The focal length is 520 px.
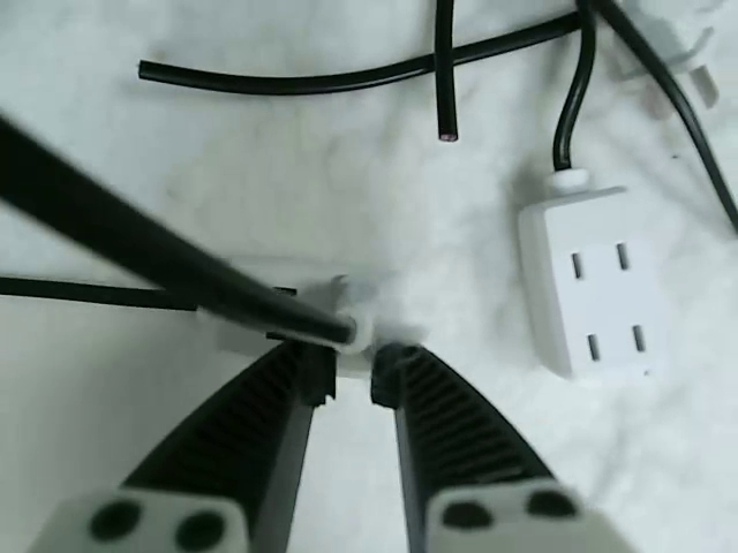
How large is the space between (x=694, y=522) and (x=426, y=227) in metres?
0.122

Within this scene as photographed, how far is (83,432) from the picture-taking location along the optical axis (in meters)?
0.162

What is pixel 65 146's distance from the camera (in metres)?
0.161

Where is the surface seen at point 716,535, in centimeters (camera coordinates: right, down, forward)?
(10.9, 8.2, 16.0)

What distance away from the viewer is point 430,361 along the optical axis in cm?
12.2

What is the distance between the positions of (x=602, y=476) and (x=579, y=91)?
11.6 centimetres

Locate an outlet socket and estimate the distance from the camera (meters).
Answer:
(594,288), 0.147 meters

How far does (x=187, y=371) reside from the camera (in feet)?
0.531

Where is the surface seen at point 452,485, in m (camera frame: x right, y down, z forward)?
(0.014, 0.035, 0.084)

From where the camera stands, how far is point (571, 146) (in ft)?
0.530

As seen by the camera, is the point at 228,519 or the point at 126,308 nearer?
the point at 228,519

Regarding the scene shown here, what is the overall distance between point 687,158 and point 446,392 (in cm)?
11.3

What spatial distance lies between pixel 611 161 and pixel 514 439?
0.105 m

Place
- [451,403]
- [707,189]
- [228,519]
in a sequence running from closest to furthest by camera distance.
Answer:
[228,519] < [451,403] < [707,189]

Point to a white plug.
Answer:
[346,328]

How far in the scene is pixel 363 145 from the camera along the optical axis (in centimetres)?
16.2

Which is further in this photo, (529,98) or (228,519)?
(529,98)

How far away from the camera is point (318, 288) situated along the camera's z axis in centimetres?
16.2

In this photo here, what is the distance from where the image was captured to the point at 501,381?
0.161 m
